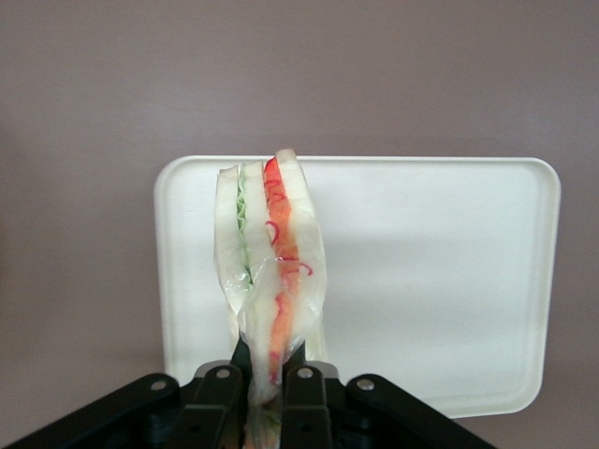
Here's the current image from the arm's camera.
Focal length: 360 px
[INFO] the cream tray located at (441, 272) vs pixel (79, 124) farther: cream tray located at (441, 272)
